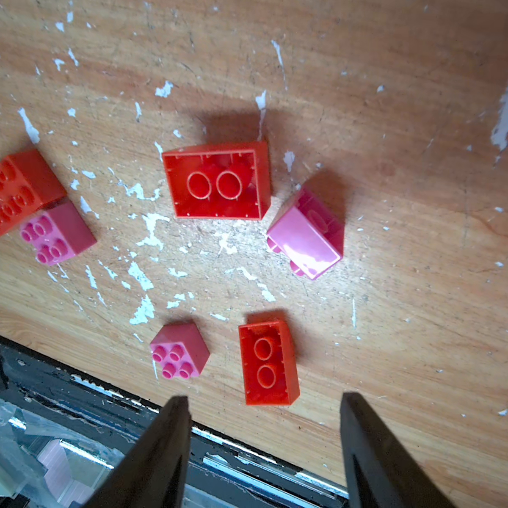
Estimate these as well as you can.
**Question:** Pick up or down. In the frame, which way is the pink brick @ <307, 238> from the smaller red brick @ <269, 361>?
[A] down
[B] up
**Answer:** B

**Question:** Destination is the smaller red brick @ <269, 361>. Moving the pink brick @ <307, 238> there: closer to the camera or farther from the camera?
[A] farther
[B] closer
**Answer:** A

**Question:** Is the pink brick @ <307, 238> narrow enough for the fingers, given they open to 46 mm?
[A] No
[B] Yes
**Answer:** B

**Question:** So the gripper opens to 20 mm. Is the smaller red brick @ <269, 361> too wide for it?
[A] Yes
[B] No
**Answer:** A

